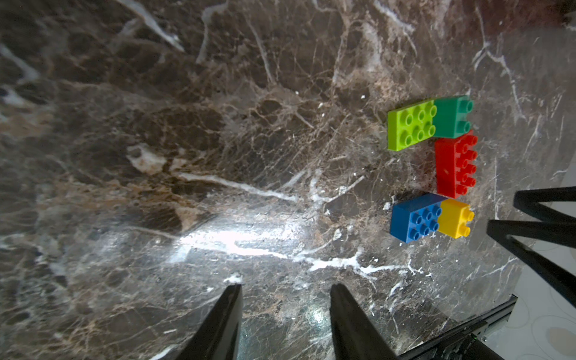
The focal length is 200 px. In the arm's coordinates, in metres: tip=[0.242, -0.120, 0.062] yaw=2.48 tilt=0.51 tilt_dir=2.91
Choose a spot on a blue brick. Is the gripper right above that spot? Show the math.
Blue brick: at (415, 214)
Where the gripper would land: (250, 237)
Gap right in the image: about 0.159 m
Gap up in the image: about -0.008 m, after correcting for the viewing angle (in raw pixels, the point is above the landing spot)
Image right, in the arm's axes = (cos(yaw), sin(yaw)) = (cos(2.48), sin(2.48)) = (-0.789, 0.614)
Image up, in the arm's axes = (-sin(yaw), cos(yaw)) = (-0.614, -0.789)
Move = gap right * image right + gap up * image up = 0.159 * (-0.789, 0.614) + (-0.008) * (-0.614, -0.789) = (-0.121, 0.104) m
Target = tip + move = (0.242, -0.120) + (-0.121, 0.104) = (0.121, -0.016) m
Distance to move = sqrt((-0.121)^2 + 0.104^2) = 0.160 m
Lined up (within 0.02 m)? 0.160 >= 0.02, so no
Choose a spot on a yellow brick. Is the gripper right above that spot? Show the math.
Yellow brick: at (457, 215)
Where the gripper would land: (250, 237)
Gap right in the image: about 0.202 m
Gap up in the image: about -0.012 m, after correcting for the viewing angle (in raw pixels, the point is above the landing spot)
Image right, in the arm's axes = (cos(yaw), sin(yaw)) = (cos(2.48), sin(2.48)) = (-0.789, 0.614)
Image up, in the arm's axes = (-sin(yaw), cos(yaw)) = (-0.614, -0.789)
Move = gap right * image right + gap up * image up = 0.202 * (-0.789, 0.614) + (-0.012) * (-0.614, -0.789) = (-0.152, 0.133) m
Target = tip + move = (0.242, -0.120) + (-0.152, 0.133) = (0.090, 0.013) m
Distance to move = sqrt((-0.152)^2 + 0.133^2) = 0.202 m
Lined up (within 0.02 m)? 0.202 >= 0.02, so no
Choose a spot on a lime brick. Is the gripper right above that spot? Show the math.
Lime brick: at (411, 126)
Where the gripper would land: (250, 237)
Gap right in the image: about 0.145 m
Gap up in the image: about 0.070 m
Image right, in the arm's axes = (cos(yaw), sin(yaw)) = (cos(2.48), sin(2.48)) = (-0.789, 0.614)
Image up, in the arm's axes = (-sin(yaw), cos(yaw)) = (-0.614, -0.789)
Move = gap right * image right + gap up * image up = 0.145 * (-0.789, 0.614) + 0.070 * (-0.614, -0.789) = (-0.157, 0.034) m
Target = tip + move = (0.242, -0.120) + (-0.157, 0.034) = (0.085, -0.086) m
Distance to move = sqrt((-0.157)^2 + 0.034^2) = 0.161 m
Lined up (within 0.02 m)? 0.161 >= 0.02, so no
